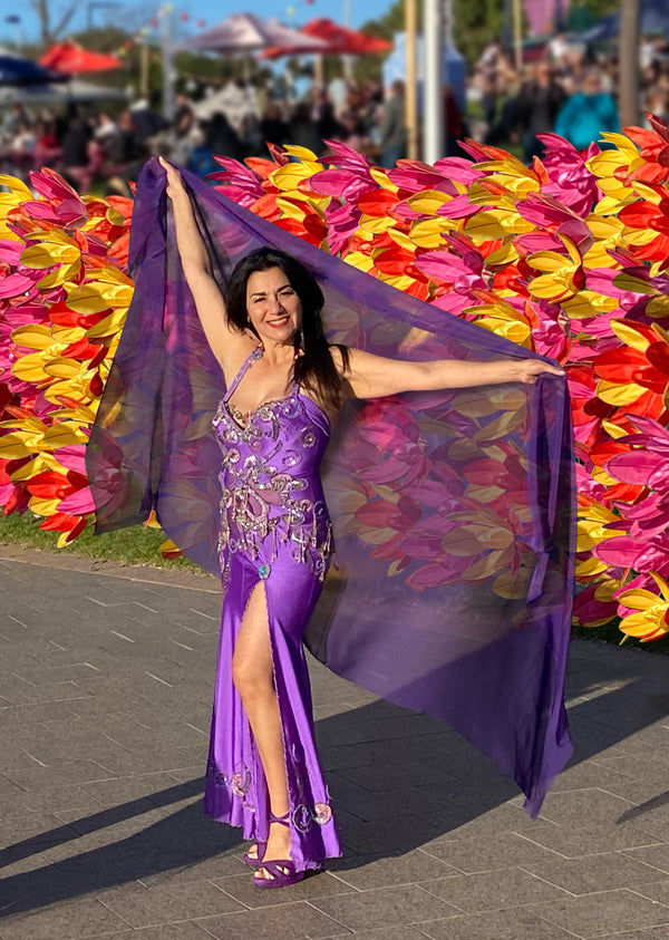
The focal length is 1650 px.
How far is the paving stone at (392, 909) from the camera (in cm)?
412.9
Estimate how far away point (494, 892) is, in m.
4.223
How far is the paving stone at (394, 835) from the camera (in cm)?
464.8
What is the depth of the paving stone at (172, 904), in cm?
414.8
